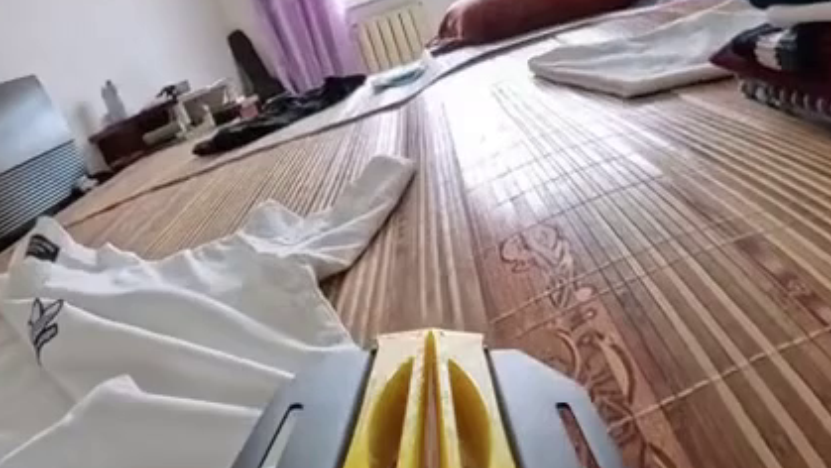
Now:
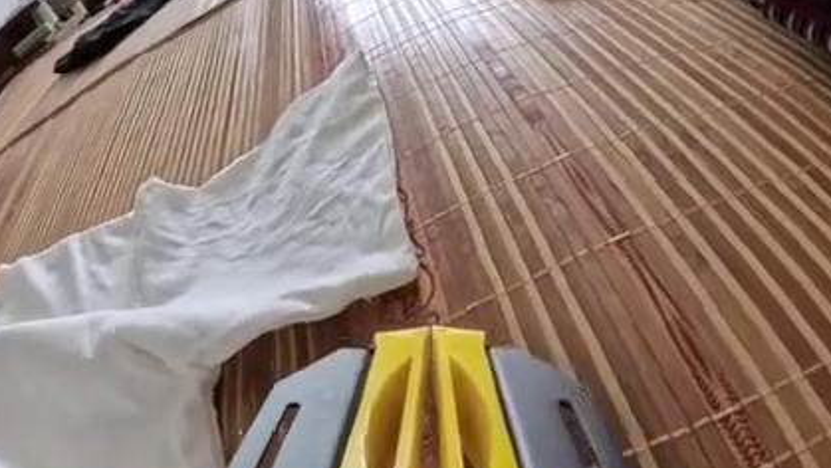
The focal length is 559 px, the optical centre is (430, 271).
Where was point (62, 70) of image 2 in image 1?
[199, 152]
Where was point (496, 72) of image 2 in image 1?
[586, 134]
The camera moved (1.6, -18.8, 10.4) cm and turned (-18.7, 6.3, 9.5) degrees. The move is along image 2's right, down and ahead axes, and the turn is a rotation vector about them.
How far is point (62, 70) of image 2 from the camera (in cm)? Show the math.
Same point in image 1: (199, 152)
Lens distortion: too large to triangulate
Depth ≈ 126.2 cm
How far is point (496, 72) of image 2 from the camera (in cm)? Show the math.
Same point in image 1: (586, 134)
Lens distortion: small
With the camera's turn undone = (586, 134) rotated by (18.7, -6.3, -9.5) degrees = (496, -101)
Shift in y = -101 − 72 = -173 px
Pixels from centre = -101 − 271 = -372 px
Depth = (focal length × move down − pixels from centre × move ahead) / shift = (559 × (-18.8) − (-372) × 10.4) / (-173) = (-10509.2 − (-3868.8)) / (-173) = -6640.4 / (-173) = 38.4 cm
